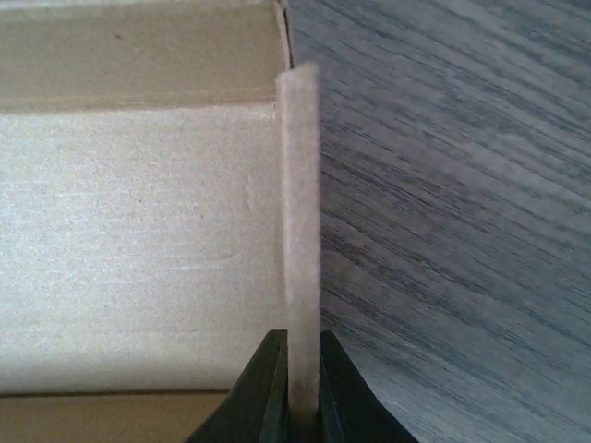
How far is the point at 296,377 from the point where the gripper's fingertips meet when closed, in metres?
0.027

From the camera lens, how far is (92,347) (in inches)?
4.92

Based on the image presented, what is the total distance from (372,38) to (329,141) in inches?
1.35

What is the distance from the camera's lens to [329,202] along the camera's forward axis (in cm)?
11.5

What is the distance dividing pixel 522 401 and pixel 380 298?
0.173 ft

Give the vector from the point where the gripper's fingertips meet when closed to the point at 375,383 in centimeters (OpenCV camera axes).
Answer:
(2.5, 1.8, 2.0)

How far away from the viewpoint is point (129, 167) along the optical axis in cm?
11.7

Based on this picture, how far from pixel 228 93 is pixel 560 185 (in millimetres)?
102

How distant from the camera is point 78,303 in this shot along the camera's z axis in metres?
0.125

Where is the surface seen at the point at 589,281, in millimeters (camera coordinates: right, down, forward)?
(87, 18, 105)

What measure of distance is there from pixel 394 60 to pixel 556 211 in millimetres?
66

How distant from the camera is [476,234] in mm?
109

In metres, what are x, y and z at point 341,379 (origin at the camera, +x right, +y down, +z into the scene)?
(0.009, 0.029, 0.066)

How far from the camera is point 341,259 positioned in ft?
0.379

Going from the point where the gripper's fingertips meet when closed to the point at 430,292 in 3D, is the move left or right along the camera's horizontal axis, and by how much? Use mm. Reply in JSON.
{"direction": "right", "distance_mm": 41}

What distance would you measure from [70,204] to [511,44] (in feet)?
0.486

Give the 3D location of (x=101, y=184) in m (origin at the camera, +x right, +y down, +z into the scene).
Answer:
(-0.064, -0.012, 0.119)

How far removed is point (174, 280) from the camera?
12.0 centimetres

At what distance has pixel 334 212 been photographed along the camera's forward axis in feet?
0.377

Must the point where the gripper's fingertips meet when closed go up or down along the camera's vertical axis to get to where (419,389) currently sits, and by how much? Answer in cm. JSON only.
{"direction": "down", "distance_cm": 1.9}

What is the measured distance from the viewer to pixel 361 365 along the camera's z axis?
0.116 metres

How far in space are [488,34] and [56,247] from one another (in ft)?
0.510
